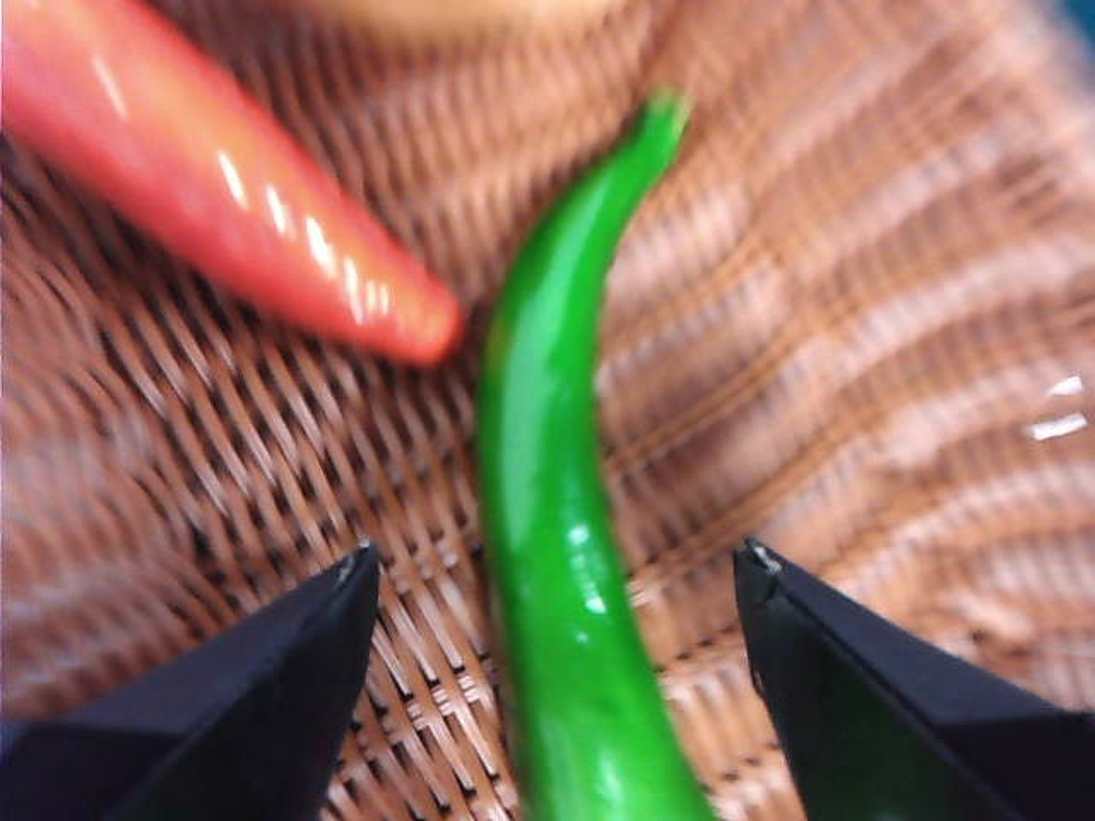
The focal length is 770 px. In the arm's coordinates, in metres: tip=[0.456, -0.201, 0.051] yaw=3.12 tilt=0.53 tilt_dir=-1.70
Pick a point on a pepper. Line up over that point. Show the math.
Pepper: pixel (556, 515)
Spot straight below the gripper: (557, 566)
Offset right in the image ≈ 0.000 m
Offset up in the image ≈ 0.010 m
Image right, in the arm's axes = (cos(yaw), sin(yaw)) = (cos(3.12), sin(3.12)) = (-1.000, 0.022)
Image up, in the arm's axes = (-sin(yaw), cos(yaw)) = (-0.022, -1.000)
Move = offset right × image right + offset up × image up = 0.000 × (-1.000, 0.022) + 0.010 × (-0.022, -1.000) = (0.000, -0.010) m
Target = tip + move = (0.456, -0.201) + (0.000, -0.010) = (0.456, -0.211) m
Length of the move = √(0.000² + (-0.010)²) = 0.010 m
Lined up already (within 0.02 m)? 0.010 < 0.02, so yes
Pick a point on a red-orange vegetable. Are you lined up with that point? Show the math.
Red-orange vegetable: pixel (224, 190)
Spot straight below the gripper: (557, 566)
Offset right in the image ≈ -0.056 m
Offset up in the image ≈ 0.063 m
Image right, in the arm's axes = (cos(yaw), sin(yaw)) = (cos(3.12), sin(3.12)) = (-1.000, 0.022)
Image up, in the arm's axes = (-sin(yaw), cos(yaw)) = (-0.022, -1.000)
Move = offset right × image right + offset up × image up = -0.056 × (-1.000, 0.022) + 0.063 × (-0.022, -1.000) = (0.055, -0.064) m
Target = tip + move = (0.456, -0.201) + (0.055, -0.064) = (0.511, -0.265) m
Length of the move = √(0.055² + (-0.064)²) = 0.084 m
Lined up (within 0.02 m)? 0.084 ≥ 0.02, so no
